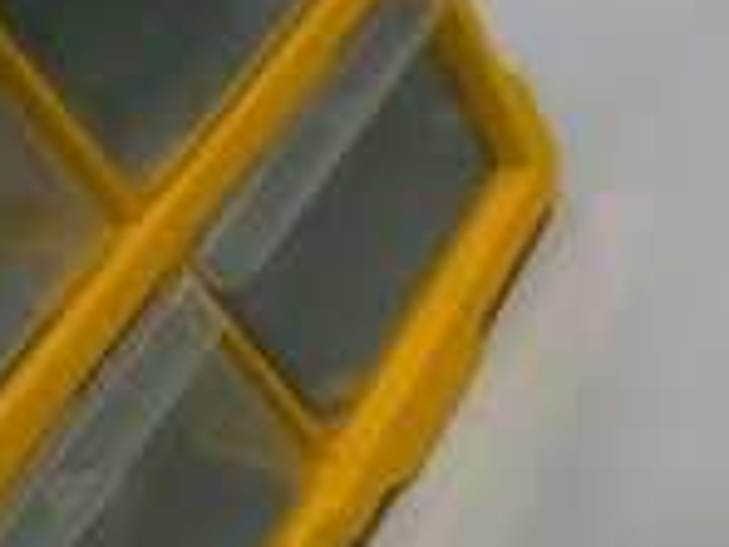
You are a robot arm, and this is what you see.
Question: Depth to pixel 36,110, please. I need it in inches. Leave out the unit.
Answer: 9.0

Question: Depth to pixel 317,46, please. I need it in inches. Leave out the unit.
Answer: 11.3

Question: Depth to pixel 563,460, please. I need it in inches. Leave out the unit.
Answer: 11.7

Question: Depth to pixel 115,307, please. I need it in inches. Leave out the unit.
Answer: 9.5

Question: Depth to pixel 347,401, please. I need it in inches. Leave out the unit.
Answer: 12.2

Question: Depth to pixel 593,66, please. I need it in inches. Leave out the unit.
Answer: 16.6

